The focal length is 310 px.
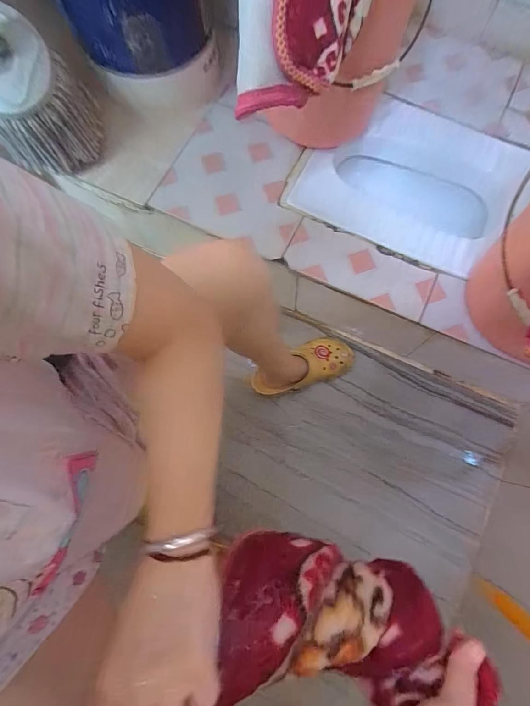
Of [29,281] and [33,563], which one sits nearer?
[29,281]

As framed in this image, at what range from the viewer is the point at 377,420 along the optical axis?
2.342ft

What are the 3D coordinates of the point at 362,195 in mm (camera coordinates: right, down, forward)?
(232, -355, 698)

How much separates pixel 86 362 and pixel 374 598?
1.217 feet

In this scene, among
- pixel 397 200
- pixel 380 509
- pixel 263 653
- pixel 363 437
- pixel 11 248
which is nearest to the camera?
pixel 11 248

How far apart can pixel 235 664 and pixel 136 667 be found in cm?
6.8

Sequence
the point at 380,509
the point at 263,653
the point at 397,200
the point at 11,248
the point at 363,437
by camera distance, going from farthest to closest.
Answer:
the point at 397,200 → the point at 363,437 → the point at 380,509 → the point at 263,653 → the point at 11,248

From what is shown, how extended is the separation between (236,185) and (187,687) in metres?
0.76

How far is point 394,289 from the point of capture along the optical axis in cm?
60.3

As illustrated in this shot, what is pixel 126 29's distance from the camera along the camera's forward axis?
589mm

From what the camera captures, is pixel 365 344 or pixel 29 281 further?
pixel 365 344

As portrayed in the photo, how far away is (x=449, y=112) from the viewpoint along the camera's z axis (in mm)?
724

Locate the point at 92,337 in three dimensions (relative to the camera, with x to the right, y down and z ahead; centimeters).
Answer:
(-11.0, -0.8, 21.7)

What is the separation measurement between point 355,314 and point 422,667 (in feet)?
1.85

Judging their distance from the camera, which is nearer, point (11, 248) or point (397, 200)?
point (11, 248)

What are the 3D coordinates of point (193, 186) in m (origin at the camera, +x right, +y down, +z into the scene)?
(-0.143, -0.355, 0.709)

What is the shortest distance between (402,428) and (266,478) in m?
0.35

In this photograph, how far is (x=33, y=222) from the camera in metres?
0.17

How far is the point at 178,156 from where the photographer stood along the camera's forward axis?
2.460ft

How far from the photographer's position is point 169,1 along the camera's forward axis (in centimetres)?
54.7

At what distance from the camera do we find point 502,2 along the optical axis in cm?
68.2

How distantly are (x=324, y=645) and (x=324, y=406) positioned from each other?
537 millimetres

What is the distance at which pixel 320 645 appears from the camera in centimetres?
22.0
